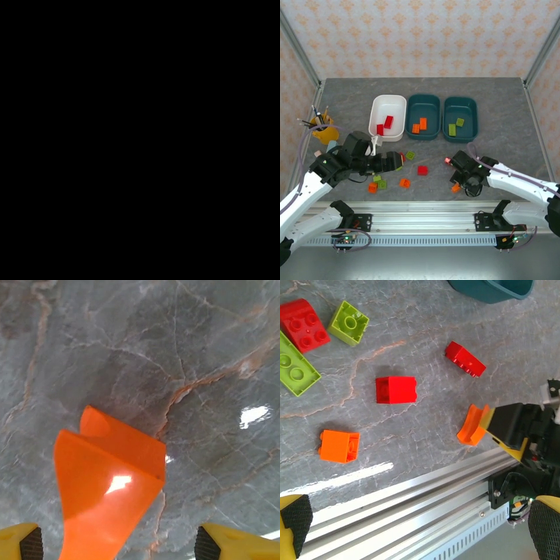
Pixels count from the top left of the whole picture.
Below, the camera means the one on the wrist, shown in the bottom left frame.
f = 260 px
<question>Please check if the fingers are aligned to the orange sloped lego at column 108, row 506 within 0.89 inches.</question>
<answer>Yes</answer>
